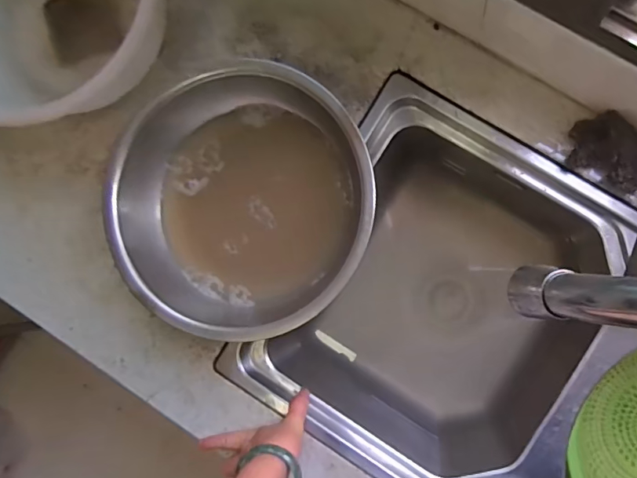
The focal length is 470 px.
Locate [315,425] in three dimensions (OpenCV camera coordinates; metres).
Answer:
(0.000, 0.227, 0.569)

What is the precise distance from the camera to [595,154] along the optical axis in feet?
1.58

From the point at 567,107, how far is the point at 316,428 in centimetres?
48.3

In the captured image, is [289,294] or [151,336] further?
[151,336]

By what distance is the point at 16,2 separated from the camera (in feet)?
2.24

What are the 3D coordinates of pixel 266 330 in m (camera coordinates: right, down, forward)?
(-0.053, 0.100, 0.520)

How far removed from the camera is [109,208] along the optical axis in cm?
55.9

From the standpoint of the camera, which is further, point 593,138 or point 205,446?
point 205,446

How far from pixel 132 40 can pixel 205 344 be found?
1.181 ft

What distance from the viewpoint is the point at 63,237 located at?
0.66 meters

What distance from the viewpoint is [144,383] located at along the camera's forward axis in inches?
24.28

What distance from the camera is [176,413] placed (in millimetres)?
612

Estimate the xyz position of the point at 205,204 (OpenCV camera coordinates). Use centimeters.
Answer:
(-13.1, -4.1, 58.7)

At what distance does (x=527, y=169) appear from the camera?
20.98 inches

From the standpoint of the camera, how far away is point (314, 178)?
1.832 feet

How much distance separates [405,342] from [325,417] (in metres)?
0.20

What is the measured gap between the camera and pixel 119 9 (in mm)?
670

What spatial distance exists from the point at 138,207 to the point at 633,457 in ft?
2.55

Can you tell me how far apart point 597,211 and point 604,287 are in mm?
344

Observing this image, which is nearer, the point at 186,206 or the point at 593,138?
the point at 593,138

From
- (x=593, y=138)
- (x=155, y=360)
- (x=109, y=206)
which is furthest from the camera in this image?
(x=155, y=360)

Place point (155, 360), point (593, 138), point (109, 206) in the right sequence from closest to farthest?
1. point (593, 138)
2. point (109, 206)
3. point (155, 360)

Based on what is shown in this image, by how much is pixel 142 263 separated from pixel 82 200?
6.54 inches
